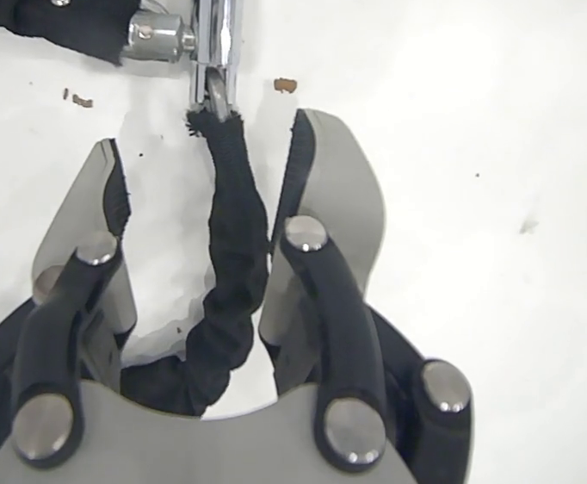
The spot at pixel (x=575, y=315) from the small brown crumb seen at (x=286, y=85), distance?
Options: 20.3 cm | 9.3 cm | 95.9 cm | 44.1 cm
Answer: 20.3 cm
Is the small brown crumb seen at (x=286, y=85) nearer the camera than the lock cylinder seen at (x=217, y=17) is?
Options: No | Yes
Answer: No
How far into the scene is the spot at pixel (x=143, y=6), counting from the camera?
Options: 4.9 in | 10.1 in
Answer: 4.9 in
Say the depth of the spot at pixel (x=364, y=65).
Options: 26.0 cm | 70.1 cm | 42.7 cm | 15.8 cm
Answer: 15.8 cm
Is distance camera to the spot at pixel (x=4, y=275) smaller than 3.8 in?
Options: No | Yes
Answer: No
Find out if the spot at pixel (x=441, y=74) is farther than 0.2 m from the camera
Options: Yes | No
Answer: No
